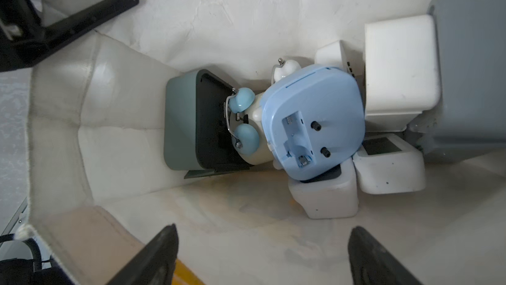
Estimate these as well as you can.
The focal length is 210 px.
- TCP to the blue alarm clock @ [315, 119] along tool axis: 0.09 m
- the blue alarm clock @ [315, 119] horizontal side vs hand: right
